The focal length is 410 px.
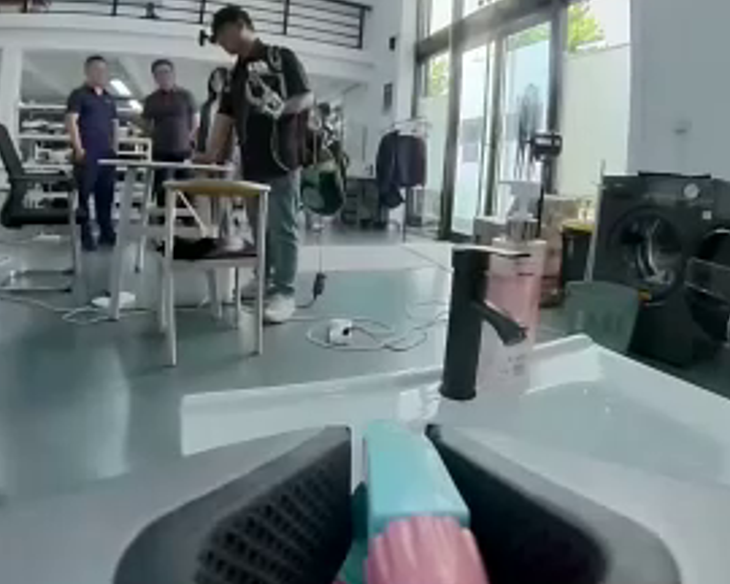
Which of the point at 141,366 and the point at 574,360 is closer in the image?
the point at 574,360

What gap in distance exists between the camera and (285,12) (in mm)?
5283

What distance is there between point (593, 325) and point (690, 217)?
687 millimetres

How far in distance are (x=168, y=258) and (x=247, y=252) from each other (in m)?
0.309

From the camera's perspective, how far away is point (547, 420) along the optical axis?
0.455m

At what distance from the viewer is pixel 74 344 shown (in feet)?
5.232

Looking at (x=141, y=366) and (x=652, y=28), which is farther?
(x=652, y=28)

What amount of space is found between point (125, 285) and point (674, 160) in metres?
3.645

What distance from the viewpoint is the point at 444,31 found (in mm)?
4807

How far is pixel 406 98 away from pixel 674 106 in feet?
13.598

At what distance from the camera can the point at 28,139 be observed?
15.075 ft

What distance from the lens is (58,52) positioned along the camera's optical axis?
4.362 meters

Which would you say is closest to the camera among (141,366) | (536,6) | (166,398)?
(166,398)

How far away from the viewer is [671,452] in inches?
14.91

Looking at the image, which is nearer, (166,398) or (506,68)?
(166,398)

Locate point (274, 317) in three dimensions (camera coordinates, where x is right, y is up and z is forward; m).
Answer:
(-0.465, -0.137, 2.105)

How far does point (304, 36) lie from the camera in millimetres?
5539

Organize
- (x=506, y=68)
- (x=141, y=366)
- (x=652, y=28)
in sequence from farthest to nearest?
1. (x=506, y=68)
2. (x=652, y=28)
3. (x=141, y=366)

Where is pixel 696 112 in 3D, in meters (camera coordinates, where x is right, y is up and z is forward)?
(2.116, 1.084, 1.984)

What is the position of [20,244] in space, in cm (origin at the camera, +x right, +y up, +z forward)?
(-320.5, 33.3, 319.9)

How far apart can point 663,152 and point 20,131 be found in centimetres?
753.0

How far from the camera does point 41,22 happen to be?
4055 mm

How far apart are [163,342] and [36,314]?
2.600 feet
